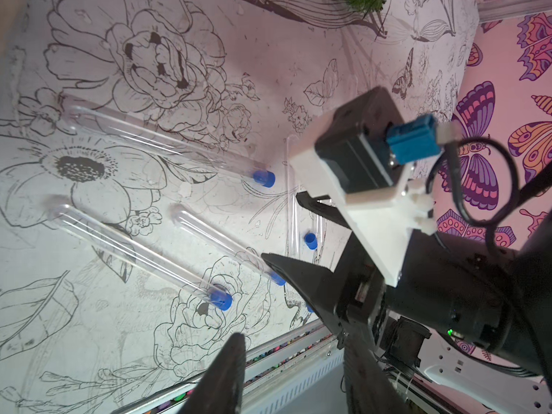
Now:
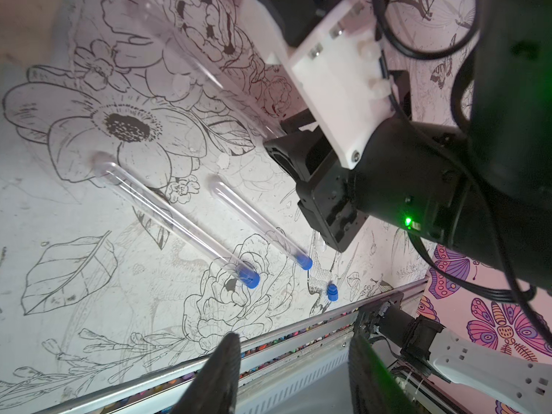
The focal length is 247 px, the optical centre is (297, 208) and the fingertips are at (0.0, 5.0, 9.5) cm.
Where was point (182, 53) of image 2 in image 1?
[133, 92]
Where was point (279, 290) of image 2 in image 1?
[255, 307]
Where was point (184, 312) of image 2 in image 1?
[154, 342]
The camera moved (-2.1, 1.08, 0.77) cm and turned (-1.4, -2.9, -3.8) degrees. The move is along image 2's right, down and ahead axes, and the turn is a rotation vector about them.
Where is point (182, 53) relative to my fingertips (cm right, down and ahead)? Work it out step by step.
Same point in image 1: (133, 92)
Lens distortion: small
Corrected for the turn = (133, 92) rotated by (1.4, 2.9, 3.8) degrees = (157, 78)
Parallax in x = 157 - 182 = -25 px
Pixels from centre = 157 - 297 = -140 px
Depth = (focal length × move right - pixels from centre × move ahead) / parallax = (247 × (-2.1) - (-140) × 0.77) / (-25) = (-518.7 - (-107.8)) / (-25) = -410.9 / (-25) = 16.4 cm
Right of the camera ≈ -7.6 cm
Down from the camera ≈ -9.6 cm
From the fingertips = (right, down, depth) - fingertips = (-7.6, -9.6, 16.4) - (0.0, 5.0, 9.5) = (-7.6, -14.6, 6.9) cm
Would closing now pinch that exact spot? no
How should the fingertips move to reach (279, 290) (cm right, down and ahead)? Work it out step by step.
Same point in image 1: (255, 307)
Lens distortion: small
Corrected for the turn = (255, 307) rotated by (1.4, 2.9, 3.8) degrees = (262, 297)
Parallax in x = 262 - 279 = -17 px
Pixels from centre = 262 - 297 = -35 px
Depth = (focal length × move right - pixels from centre × move ahead) / parallax = (247 × (-2.1) - (-35) × 0.77) / (-17) = (-518.7 - (-26.95)) / (-17) = -491.75 / (-17) = 28.9 cm
Right of the camera ≈ -2.1 cm
Down from the camera ≈ 8.9 cm
From the fingertips = (right, down, depth) - fingertips = (-2.1, 8.9, 28.9) - (0.0, 5.0, 9.5) = (-2.1, 3.9, 19.4) cm
Would closing now pinch that exact spot? no
